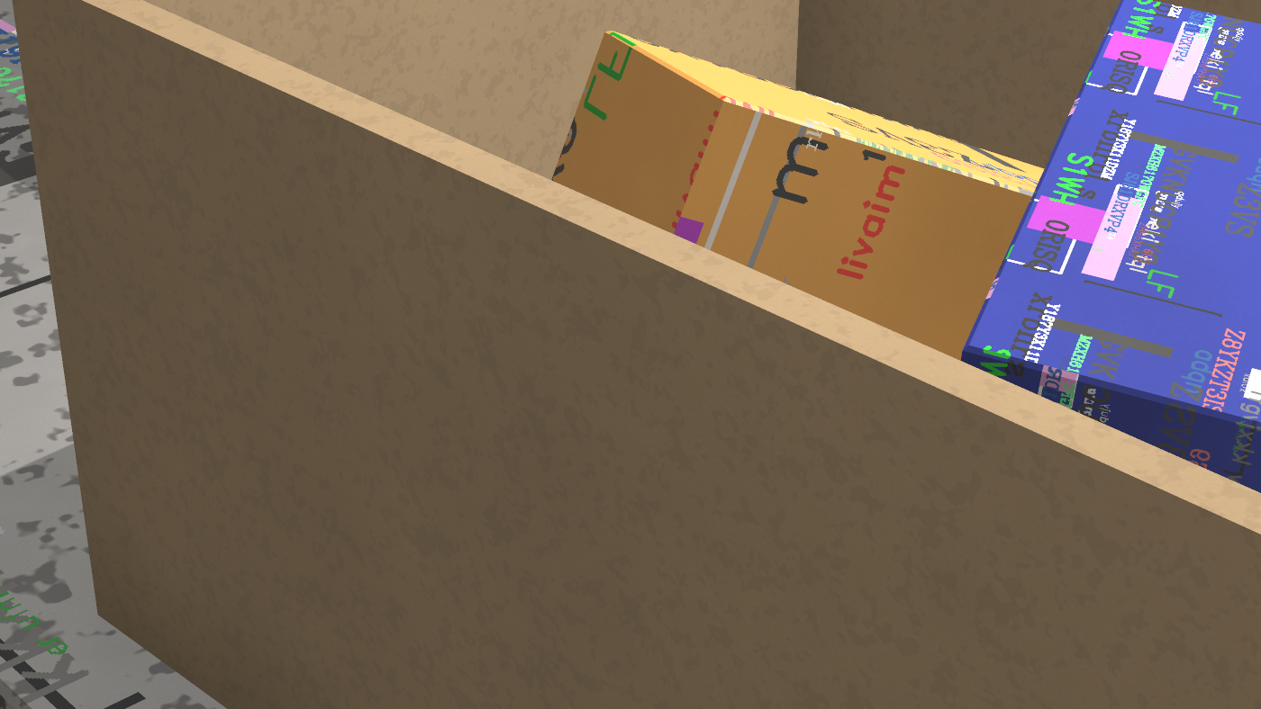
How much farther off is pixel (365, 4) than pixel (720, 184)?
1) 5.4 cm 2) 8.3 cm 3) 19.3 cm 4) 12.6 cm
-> 2
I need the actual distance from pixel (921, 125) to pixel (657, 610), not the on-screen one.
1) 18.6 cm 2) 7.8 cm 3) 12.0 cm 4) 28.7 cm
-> 4
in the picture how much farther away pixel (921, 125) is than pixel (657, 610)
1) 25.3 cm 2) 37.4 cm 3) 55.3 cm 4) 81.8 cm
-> 1
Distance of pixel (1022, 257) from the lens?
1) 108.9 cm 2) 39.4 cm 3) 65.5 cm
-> 2
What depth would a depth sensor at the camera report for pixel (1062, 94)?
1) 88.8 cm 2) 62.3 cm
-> 2
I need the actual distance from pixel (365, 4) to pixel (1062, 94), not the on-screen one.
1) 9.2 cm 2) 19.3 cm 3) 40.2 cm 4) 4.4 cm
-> 2
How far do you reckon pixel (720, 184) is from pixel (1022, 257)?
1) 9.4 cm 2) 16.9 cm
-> 1
